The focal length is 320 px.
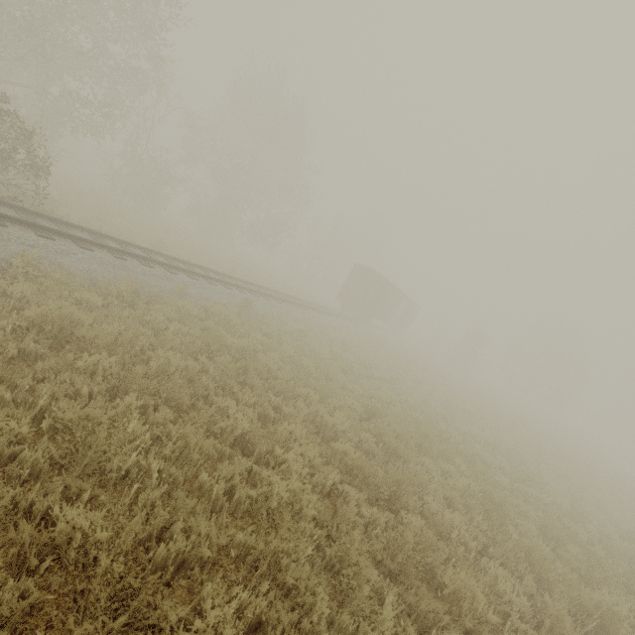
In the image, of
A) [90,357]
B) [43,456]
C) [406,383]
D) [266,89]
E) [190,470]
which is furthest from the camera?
[266,89]

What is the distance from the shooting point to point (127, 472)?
3953 millimetres

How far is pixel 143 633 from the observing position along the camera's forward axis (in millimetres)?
2627

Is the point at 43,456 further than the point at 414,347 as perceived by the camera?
No

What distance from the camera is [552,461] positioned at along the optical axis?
56.3 feet

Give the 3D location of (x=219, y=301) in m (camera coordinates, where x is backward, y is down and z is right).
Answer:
(-12.64, -0.65, -3.89)

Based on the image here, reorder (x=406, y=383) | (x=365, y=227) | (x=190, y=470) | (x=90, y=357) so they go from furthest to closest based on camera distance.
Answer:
(x=365, y=227), (x=406, y=383), (x=90, y=357), (x=190, y=470)

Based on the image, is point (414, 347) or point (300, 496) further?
point (414, 347)

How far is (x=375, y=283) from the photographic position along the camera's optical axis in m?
27.9

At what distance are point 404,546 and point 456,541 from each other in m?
1.67

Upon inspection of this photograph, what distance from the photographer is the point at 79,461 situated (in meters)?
3.73

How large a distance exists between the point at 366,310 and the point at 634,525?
1957 cm

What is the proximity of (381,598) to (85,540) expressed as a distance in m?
3.54

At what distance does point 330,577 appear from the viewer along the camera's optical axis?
4207 millimetres

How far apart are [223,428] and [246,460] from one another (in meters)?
0.73

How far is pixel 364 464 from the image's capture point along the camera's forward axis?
6.57 meters

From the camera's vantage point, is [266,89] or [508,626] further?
[266,89]

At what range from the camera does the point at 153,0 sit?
16688 millimetres

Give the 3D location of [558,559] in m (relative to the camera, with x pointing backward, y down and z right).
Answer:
(-7.41, 5.64, 5.62)

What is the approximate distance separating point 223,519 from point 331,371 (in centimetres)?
720

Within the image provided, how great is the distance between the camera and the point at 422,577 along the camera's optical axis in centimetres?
504

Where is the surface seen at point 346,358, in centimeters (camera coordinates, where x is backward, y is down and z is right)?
(-1557, 202, 144)
